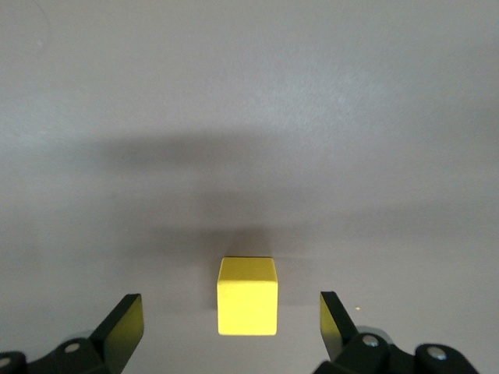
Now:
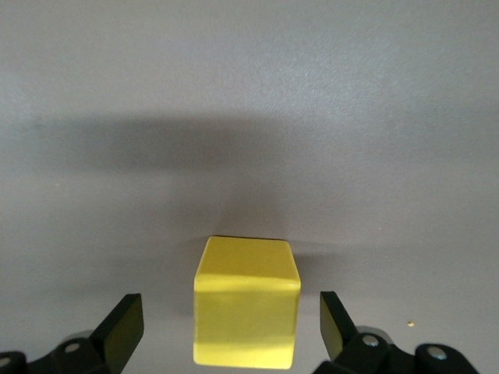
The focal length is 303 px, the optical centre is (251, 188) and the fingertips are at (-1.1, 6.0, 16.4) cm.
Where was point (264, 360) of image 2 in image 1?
[260, 330]
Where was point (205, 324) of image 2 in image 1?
[224, 311]
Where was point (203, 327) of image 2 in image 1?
[223, 312]
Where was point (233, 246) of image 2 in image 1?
[238, 262]
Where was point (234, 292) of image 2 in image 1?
[240, 290]
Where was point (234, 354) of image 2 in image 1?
[242, 328]
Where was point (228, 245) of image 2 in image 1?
[235, 261]
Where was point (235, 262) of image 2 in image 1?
[240, 272]
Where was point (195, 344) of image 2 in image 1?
[218, 323]
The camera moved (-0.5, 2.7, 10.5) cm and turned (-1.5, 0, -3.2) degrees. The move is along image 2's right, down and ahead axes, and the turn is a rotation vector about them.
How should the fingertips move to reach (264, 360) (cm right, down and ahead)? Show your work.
Match in image 1: (260, 330)
Lens distortion: small
Without the rotation = (260, 330) rotated by (1.5, 0, 3.2) degrees = (252, 321)
Parallax in y = 321 - 360 = -39 px
Pixels from centre = 321 - 188 = 133 px
Depth = (focal length × move down - pixels from centre × move ahead) / parallax = (303 × 2.7 - 133 × 10.5) / (-39) = (818.1 - 1396.5) / (-39) = -578.4 / (-39) = 14.8 cm
Right of the camera ≈ 0.7 cm
Down from the camera ≈ 8.5 cm
Offset = (right, down, depth) - fingertips = (0.7, 8.5, 14.8) - (-1.1, 6.0, 16.4) = (1.8, 2.5, -1.6) cm
Between the fingers? no
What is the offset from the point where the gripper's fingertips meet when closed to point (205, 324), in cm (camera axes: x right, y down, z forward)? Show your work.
Match in image 1: (224, 311)
Lens distortion: small
Without the rotation = (224, 311) rotated by (1.5, 0, 3.2) degrees = (218, 300)
Parallax in y = 300 - 324 = -24 px
Pixels from centre = 300 - 188 = 112 px
Depth = (focal length × move down - pixels from centre × move ahead) / parallax = (303 × 2.7 - 112 × 10.5) / (-24) = (818.1 - 1176) / (-24) = -357.9 / (-24) = 14.9 cm
Right of the camera = (x - centre x) × depth / focal length = (205 - 251) × 14.9 / 303 = -2.3 cm
Down from the camera = (y - centre y) × depth / focal length = (324 - 188) × 14.9 / 303 = 6.7 cm
Offset = (right, down, depth) - fingertips = (-2.3, 6.7, 14.9) - (-1.1, 6.0, 16.4) = (-1.2, 0.7, -1.5) cm
Between the fingers? yes
